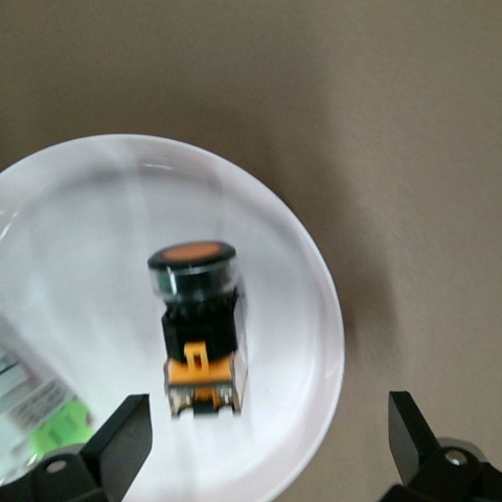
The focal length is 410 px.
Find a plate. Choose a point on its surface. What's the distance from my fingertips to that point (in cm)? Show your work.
Where the fingertips would meet: at (269, 400), depth ≈ 16.4 cm
Plate: at (62, 232), depth ≈ 18.6 cm
Forward = object depth - fingertip depth = 18.6 - 16.4 = 2.2 cm
Right of the fingertips ≈ -9.8 cm
Down from the fingertips ≈ -6.9 cm
Straight-line distance = √(forward² + right² + down²) = √(2.2² + (-9.8)² + (-6.9)²) = 12.2 cm
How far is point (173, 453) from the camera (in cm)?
20.0
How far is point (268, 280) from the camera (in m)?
0.188
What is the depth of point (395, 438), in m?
0.136
